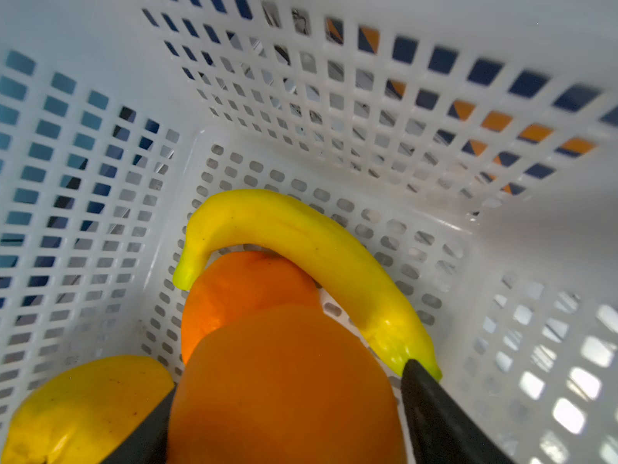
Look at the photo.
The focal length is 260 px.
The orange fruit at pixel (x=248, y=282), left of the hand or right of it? left
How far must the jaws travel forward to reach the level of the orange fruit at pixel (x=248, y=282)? It's 36 millimetres.
